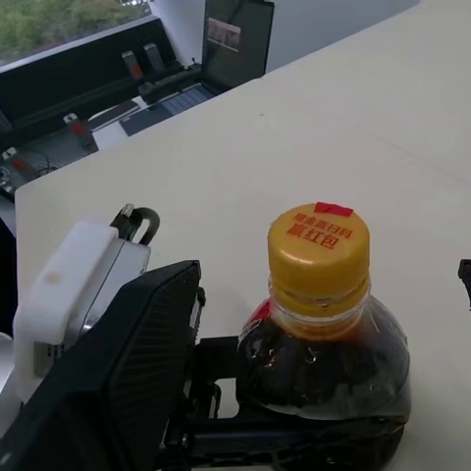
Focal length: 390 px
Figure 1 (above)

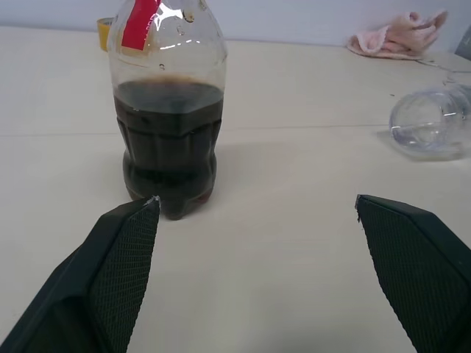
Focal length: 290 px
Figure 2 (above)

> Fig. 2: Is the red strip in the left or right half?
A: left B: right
A
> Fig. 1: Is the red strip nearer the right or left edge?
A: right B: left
A
